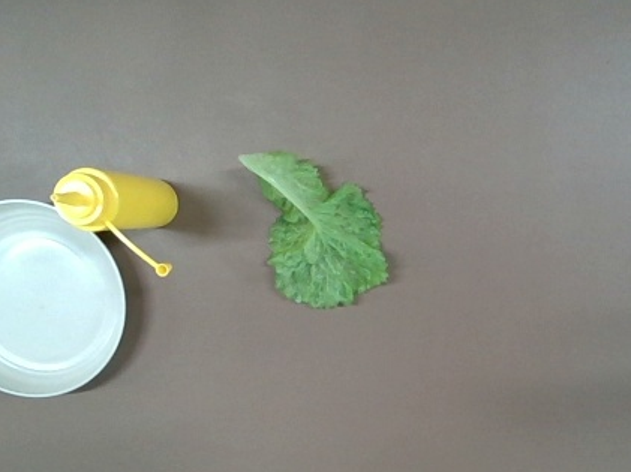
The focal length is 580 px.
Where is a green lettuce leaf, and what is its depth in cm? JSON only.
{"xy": [325, 258], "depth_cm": 55.9}
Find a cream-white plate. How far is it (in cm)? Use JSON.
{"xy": [26, 292], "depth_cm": 58.5}
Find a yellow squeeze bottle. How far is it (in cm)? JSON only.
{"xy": [96, 200], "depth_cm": 42.6}
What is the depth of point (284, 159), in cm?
53.6
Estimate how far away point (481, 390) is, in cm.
58.9
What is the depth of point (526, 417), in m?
0.591
